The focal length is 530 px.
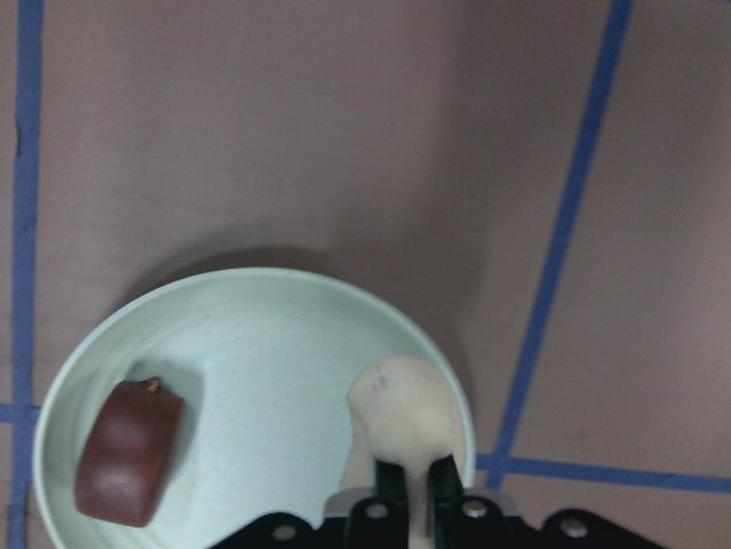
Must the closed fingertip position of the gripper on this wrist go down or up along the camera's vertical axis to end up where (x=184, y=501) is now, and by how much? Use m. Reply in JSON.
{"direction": "down", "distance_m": 0.057}

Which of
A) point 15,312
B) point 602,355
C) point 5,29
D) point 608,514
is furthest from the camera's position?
point 608,514

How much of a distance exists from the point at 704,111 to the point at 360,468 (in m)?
0.224

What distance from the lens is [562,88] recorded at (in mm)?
236

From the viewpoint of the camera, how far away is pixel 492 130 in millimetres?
238

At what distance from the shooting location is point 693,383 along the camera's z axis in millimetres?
279

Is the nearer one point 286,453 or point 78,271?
point 78,271

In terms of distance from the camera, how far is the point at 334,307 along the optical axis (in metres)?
0.241

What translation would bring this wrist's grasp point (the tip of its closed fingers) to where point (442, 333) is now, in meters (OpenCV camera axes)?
(0.024, -0.029, 0.100)

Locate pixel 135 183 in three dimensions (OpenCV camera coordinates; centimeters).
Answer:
(-10.3, -3.9, 23.2)

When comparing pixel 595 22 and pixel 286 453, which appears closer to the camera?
pixel 595 22

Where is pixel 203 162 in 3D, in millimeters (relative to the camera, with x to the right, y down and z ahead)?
(-73, -48, 232)

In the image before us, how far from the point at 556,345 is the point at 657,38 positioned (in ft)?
0.487

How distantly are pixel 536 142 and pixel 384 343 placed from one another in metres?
0.116

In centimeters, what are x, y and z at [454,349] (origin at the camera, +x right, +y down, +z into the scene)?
(4.2, 3.8, 26.3)

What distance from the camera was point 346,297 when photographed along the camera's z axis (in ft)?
0.752

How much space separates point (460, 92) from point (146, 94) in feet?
0.442

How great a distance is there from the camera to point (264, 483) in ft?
0.880

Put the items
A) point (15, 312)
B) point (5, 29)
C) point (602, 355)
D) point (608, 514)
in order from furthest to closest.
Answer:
point (608, 514)
point (602, 355)
point (15, 312)
point (5, 29)

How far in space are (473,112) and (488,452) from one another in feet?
0.566

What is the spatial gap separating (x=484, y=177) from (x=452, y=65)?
0.167 ft

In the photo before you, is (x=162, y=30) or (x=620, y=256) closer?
(x=162, y=30)

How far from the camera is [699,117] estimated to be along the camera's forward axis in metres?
0.243

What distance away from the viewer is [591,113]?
0.239m

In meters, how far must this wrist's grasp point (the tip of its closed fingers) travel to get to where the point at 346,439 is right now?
0.111

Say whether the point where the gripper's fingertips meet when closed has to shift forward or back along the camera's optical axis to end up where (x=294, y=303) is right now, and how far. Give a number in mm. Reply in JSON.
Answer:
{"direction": "forward", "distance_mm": 83}

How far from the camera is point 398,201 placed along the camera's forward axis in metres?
0.242
